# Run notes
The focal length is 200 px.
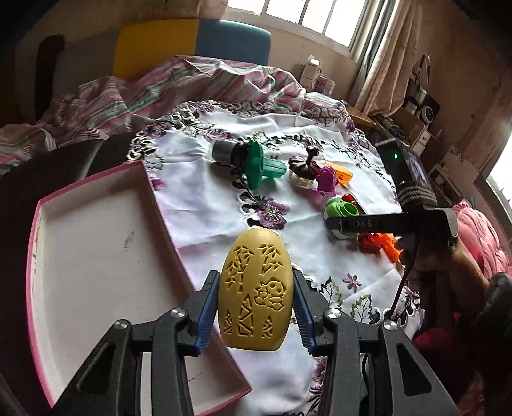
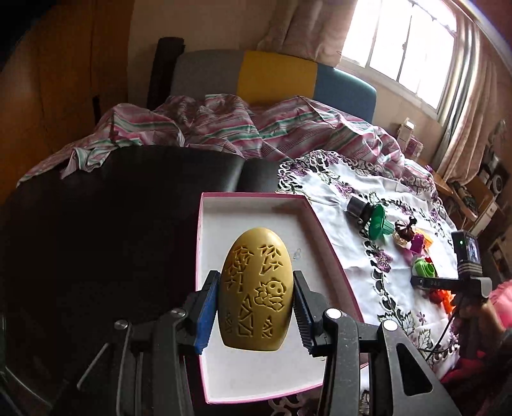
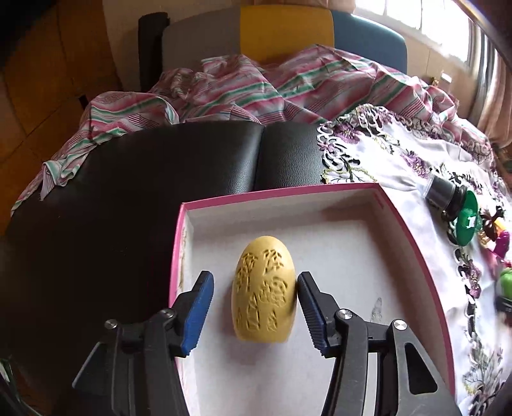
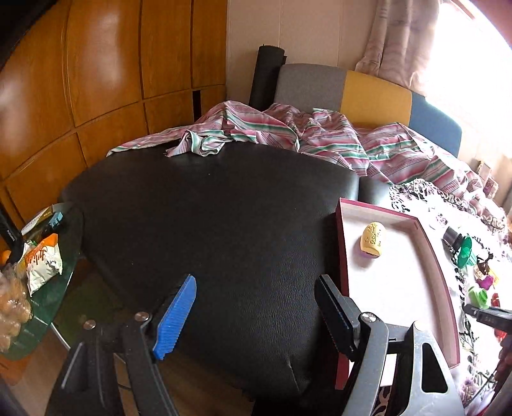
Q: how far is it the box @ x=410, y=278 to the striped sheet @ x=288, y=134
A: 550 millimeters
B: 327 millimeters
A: A: 550 millimeters
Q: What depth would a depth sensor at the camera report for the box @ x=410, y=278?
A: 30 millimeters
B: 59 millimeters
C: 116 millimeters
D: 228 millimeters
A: D: 228 millimeters
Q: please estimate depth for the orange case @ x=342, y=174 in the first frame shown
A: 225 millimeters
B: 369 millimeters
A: B: 369 millimeters
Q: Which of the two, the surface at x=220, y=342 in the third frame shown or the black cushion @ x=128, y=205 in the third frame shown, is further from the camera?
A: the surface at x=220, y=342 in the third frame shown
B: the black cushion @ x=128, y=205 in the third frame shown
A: B: the black cushion @ x=128, y=205 in the third frame shown
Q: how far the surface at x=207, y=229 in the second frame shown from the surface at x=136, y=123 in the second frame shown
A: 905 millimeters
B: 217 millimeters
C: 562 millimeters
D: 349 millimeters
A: C: 562 millimeters
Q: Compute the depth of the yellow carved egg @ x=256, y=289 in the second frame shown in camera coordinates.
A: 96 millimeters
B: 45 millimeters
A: A: 96 millimeters
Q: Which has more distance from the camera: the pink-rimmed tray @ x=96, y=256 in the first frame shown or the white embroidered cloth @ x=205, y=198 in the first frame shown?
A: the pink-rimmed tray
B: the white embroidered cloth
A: B: the white embroidered cloth
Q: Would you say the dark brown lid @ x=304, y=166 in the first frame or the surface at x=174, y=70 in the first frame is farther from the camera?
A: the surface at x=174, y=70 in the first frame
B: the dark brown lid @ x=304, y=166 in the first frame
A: A: the surface at x=174, y=70 in the first frame
